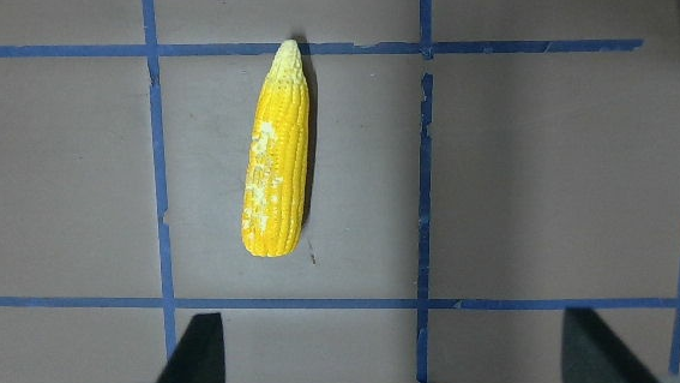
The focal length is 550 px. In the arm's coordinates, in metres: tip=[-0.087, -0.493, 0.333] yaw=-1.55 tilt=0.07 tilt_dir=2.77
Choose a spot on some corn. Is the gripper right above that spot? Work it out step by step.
Corn: pixel (276, 175)
Spot straight below the gripper: (369, 124)
Error right in the picture ≈ -0.079 m
Error up in the picture ≈ -0.038 m
Picture right, in the arm's axes = (cos(yaw), sin(yaw)) = (cos(-1.55), sin(-1.55)) = (0.021, -1.000)
Picture up, in the arm's axes = (-sin(yaw), cos(yaw)) = (1.000, 0.021)
Move = error right × picture right + error up × picture up = -0.079 × (0.021, -1.000) + (-0.038) × (1.000, 0.021) = (-0.040, 0.078) m
Target = tip + move = (-0.087, -0.493) + (-0.040, 0.078) = (-0.127, -0.415) m
Distance to move = √((-0.040)² + 0.078²) = 0.088 m
Lined up (within 0.02 m)? 0.088 ≥ 0.02, so no
